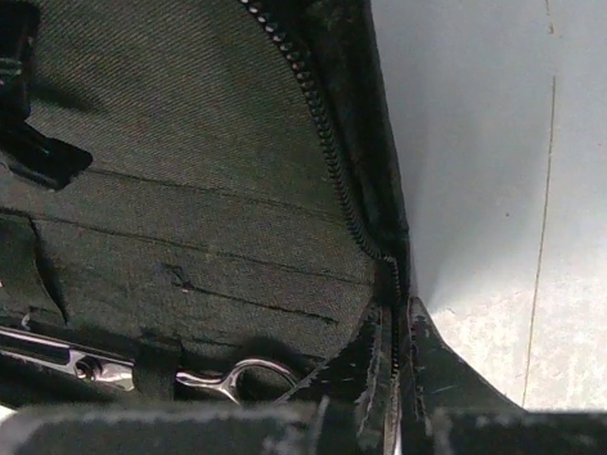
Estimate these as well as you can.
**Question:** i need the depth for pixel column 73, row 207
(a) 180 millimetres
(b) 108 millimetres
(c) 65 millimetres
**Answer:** (a)

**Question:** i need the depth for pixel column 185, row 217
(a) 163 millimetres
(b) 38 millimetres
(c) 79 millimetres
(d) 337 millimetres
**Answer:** (a)

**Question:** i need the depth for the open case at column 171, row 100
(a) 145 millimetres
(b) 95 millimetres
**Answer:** (a)

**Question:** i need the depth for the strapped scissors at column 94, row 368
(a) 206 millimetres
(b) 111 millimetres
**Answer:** (a)

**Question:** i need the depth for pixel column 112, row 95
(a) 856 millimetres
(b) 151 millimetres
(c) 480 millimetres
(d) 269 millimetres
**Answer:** (b)

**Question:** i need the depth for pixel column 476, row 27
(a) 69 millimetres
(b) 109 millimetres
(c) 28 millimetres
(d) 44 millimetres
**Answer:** (b)

